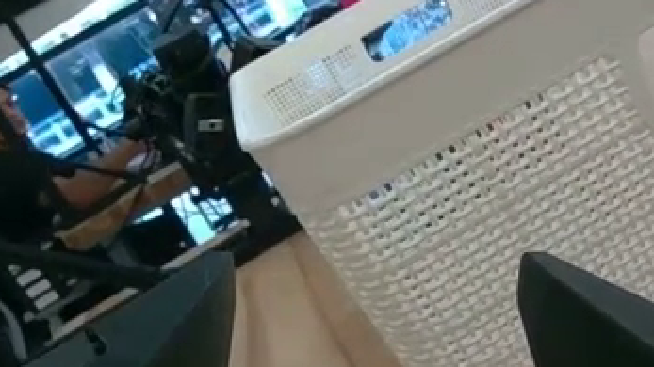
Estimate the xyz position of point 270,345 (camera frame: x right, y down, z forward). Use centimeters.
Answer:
(-5.0, 14.5, 54.9)

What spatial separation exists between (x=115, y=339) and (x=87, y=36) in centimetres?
381.4

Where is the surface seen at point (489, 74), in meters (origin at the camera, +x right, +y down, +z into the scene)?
(0.044, -0.030, 0.166)

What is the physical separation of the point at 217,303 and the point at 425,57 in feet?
0.31

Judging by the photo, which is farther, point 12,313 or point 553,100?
point 12,313

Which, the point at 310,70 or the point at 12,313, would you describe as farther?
the point at 12,313

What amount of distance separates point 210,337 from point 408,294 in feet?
0.33

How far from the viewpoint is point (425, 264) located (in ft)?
0.59

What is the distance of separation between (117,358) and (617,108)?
16.3 centimetres

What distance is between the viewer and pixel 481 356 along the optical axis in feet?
0.64

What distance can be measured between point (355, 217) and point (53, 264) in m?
0.76

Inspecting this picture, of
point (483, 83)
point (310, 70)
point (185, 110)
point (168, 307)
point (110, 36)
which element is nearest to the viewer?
point (168, 307)

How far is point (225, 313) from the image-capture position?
0.321 ft

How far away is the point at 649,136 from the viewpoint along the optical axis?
0.19 metres

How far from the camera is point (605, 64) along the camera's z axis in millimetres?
176

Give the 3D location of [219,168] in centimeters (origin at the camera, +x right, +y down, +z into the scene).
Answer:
(-12.1, -1.7, 69.8)

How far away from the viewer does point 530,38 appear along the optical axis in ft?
0.55

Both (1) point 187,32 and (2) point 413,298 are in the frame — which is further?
(1) point 187,32

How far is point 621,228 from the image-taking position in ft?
0.64

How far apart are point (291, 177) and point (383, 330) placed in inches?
2.34

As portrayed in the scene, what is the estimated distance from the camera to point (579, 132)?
180mm

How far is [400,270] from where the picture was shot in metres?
0.18

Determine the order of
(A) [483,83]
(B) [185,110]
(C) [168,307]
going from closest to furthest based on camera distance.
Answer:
(C) [168,307]
(A) [483,83]
(B) [185,110]
